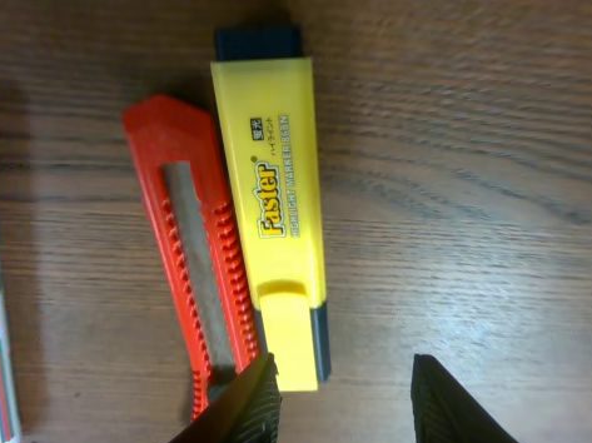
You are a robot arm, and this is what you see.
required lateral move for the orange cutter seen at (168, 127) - left
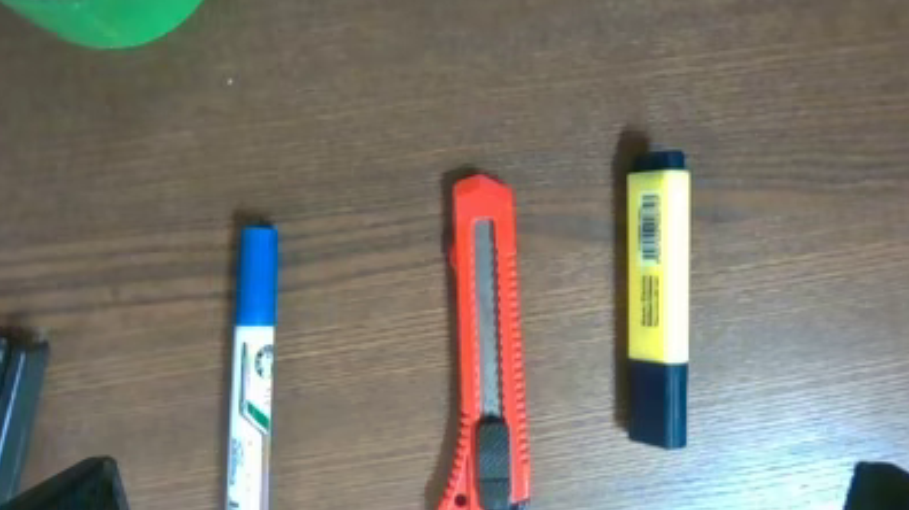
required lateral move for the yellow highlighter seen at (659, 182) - right
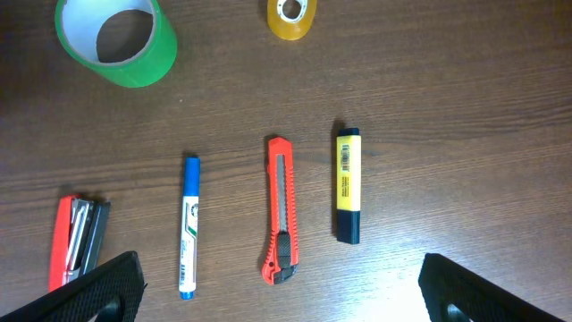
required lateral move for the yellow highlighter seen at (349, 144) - right
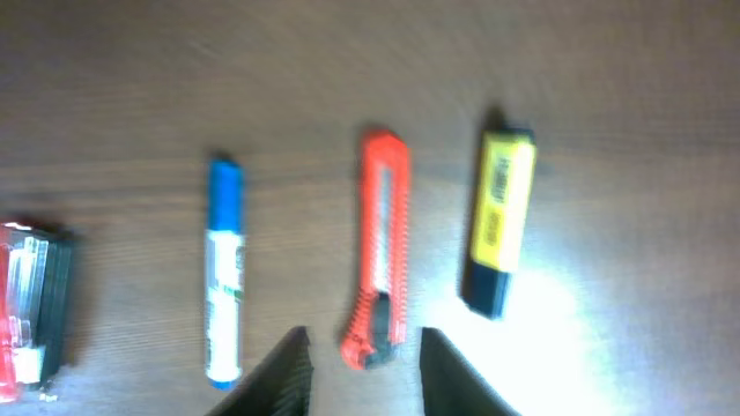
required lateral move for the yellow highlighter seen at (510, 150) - right
